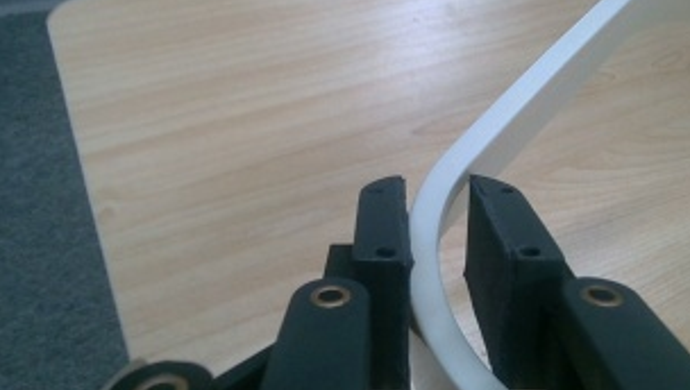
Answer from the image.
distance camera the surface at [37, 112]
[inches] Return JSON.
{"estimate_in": 41.0}
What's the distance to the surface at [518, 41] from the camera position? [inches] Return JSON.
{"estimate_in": 12.9}
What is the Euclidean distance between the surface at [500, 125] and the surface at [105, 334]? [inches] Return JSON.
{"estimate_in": 32.7}
